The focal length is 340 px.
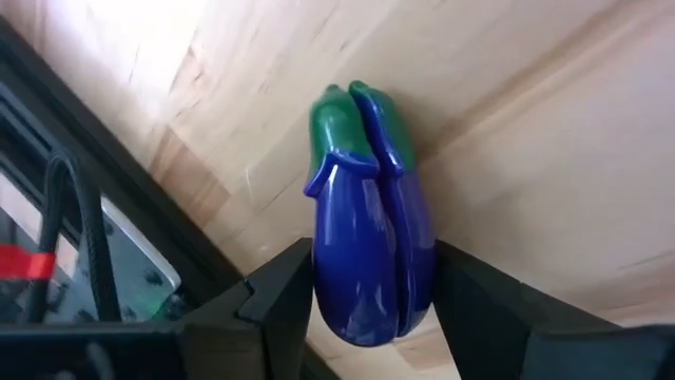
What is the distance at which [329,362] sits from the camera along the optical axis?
0.160m

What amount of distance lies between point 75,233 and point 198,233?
0.237 feet

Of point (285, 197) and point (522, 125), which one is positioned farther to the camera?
point (285, 197)

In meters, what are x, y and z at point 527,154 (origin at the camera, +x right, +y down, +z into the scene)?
(0.046, -0.010, 0.084)

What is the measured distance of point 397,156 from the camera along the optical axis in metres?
0.080

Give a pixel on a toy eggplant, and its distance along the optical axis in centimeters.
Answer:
[369,238], 7.9 centimeters

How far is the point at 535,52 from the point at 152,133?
5.33 inches

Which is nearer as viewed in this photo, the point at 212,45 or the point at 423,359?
the point at 212,45

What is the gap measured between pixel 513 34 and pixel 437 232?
5.6 cm

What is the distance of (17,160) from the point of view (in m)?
0.166

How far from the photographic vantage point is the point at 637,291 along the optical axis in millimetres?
87

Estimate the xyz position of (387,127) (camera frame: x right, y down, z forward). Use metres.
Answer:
(0.011, -0.015, 0.080)

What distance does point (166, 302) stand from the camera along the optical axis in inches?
6.09

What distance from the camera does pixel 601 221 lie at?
0.273 ft

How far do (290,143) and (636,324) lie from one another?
0.369 ft

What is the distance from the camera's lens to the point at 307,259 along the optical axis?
9.1 centimetres

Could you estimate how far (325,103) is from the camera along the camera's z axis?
0.080 m

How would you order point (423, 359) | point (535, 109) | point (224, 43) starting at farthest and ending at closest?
point (423, 359) → point (224, 43) → point (535, 109)
